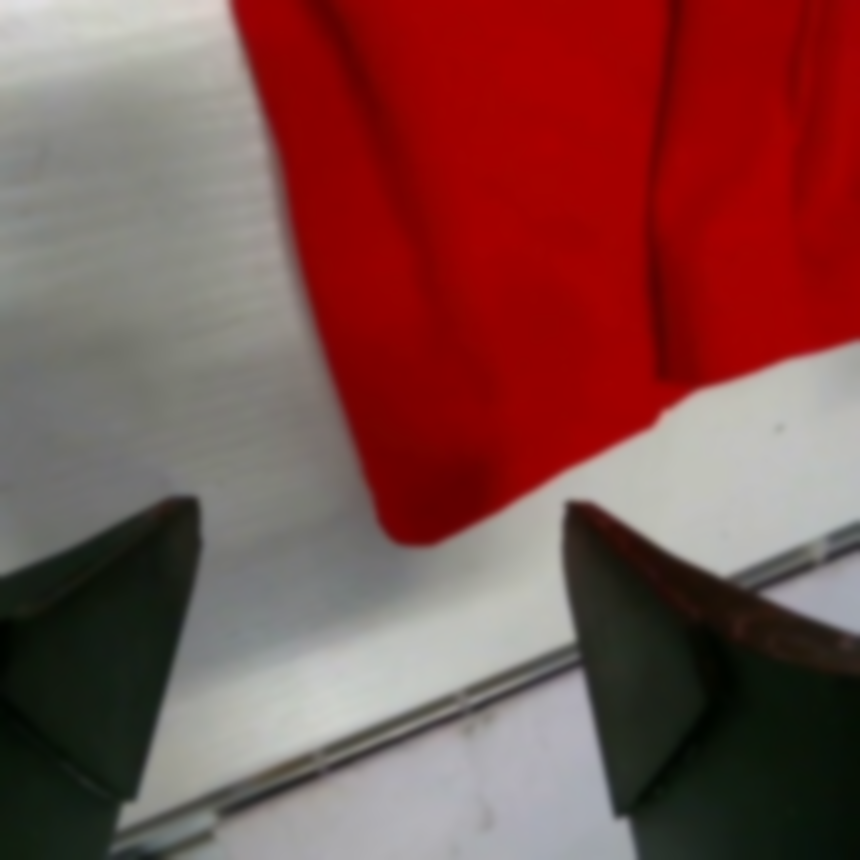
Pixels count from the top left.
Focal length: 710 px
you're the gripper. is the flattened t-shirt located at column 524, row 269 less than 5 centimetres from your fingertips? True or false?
False
